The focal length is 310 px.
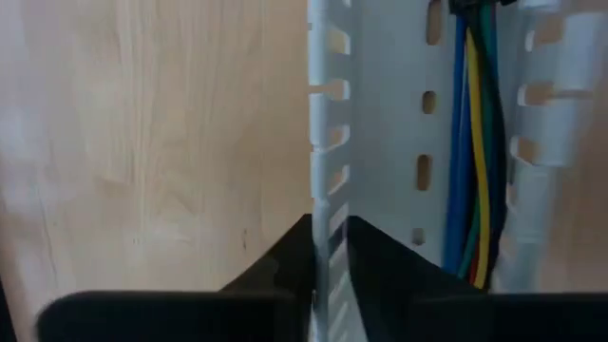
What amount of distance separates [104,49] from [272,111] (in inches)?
4.31

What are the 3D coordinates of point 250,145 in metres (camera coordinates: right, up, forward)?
(-0.026, 0.013, 0.141)

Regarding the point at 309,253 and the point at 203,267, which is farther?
the point at 203,267

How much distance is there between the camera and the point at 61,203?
0.22 m

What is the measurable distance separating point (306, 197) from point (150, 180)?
9.8cm

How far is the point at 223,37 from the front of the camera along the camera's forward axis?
134 millimetres

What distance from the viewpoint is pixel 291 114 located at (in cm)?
12.9

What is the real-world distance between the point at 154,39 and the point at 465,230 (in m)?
0.16

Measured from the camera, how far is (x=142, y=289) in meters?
0.20

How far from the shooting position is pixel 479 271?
10.8cm

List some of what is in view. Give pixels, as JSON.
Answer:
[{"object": "cables", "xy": [475, 142]}]

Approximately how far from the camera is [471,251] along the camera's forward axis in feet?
0.36

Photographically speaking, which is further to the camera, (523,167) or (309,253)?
(523,167)

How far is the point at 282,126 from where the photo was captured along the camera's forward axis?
0.13 metres

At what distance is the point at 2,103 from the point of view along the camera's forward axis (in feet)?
0.73

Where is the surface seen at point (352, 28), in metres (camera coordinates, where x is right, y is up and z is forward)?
(0.017, 0.052, 0.110)

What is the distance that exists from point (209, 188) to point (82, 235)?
0.434 ft

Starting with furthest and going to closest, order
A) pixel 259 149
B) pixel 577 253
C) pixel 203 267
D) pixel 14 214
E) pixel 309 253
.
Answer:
pixel 14 214, pixel 203 267, pixel 259 149, pixel 577 253, pixel 309 253
